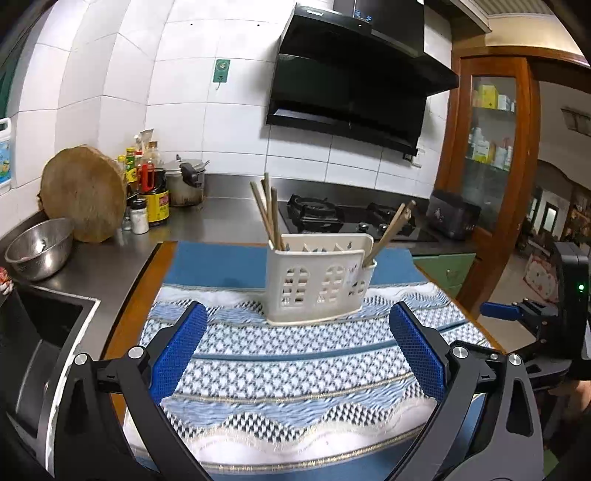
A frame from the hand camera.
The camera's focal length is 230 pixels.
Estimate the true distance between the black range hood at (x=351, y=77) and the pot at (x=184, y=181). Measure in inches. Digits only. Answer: 36.5
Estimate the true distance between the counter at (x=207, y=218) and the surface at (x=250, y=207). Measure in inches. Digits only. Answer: 10.0
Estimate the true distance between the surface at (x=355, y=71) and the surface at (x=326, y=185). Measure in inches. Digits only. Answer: 25.5
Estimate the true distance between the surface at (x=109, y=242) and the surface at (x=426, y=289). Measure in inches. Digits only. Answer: 36.9
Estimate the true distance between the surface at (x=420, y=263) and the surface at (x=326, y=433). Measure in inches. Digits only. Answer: 34.4
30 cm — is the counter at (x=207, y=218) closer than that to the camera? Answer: no
